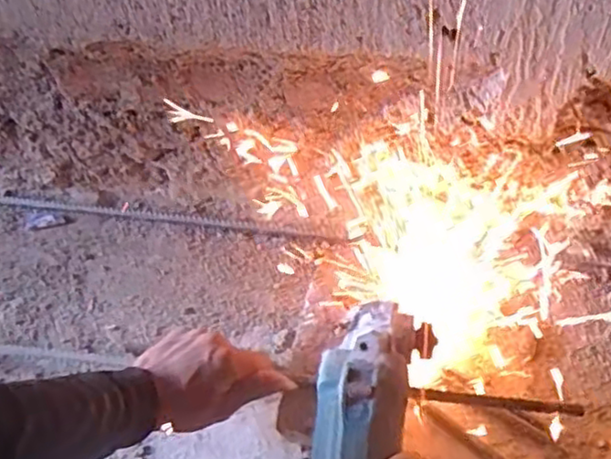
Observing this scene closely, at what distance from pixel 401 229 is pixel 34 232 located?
1.393ft

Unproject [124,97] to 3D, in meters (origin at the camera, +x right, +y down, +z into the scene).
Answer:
(-0.183, -0.133, 0.674)

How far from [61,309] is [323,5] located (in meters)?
0.419

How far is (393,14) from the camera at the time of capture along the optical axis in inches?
20.67

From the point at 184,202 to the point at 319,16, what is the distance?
1.033ft

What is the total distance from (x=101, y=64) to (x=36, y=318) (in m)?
0.276

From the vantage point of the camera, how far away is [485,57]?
548mm

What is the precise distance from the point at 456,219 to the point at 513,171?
73 mm

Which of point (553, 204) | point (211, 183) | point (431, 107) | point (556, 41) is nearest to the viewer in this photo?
point (556, 41)

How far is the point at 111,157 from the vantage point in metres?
0.754

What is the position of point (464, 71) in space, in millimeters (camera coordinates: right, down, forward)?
(132, -131, 562)

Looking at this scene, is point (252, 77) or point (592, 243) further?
point (592, 243)

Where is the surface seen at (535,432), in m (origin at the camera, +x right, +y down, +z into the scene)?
(0.197, 0.174, 0.578)

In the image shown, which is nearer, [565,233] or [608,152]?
[608,152]

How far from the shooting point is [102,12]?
1.917 feet

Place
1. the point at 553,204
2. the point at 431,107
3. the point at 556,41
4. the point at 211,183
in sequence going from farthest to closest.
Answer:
the point at 211,183
the point at 553,204
the point at 431,107
the point at 556,41

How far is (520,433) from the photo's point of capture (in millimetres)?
577

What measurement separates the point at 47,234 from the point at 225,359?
34.1cm

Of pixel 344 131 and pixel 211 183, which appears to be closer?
pixel 344 131

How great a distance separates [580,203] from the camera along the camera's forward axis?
67.5cm

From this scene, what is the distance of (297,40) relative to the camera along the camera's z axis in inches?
22.35

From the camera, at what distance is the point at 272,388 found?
557 millimetres

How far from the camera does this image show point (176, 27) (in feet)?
1.897
